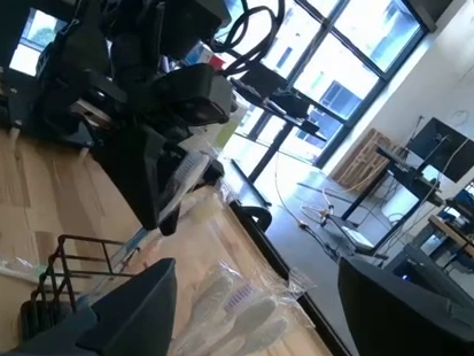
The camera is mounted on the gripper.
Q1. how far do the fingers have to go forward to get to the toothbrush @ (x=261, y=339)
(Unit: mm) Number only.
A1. 94

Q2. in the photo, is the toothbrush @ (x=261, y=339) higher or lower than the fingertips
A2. lower

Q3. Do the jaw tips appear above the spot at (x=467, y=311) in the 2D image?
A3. yes

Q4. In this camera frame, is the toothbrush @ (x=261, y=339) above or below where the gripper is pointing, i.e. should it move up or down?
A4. down

